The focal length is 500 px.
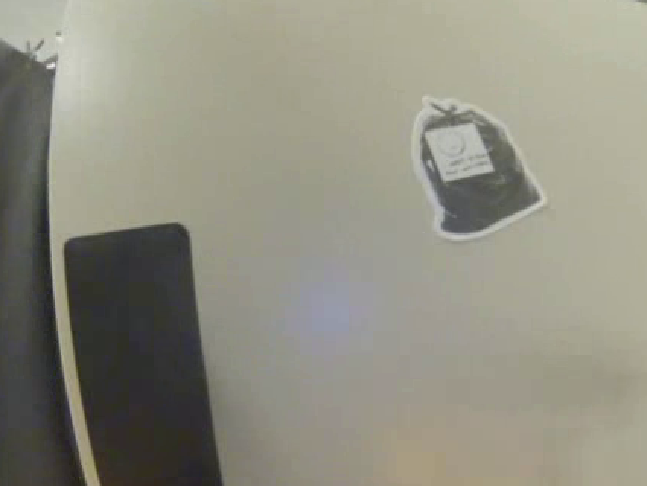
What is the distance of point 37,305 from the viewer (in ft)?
2.739

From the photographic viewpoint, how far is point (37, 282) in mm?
850

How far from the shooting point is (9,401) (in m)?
0.713

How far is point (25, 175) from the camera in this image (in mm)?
874

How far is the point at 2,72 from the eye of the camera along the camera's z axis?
83.3cm
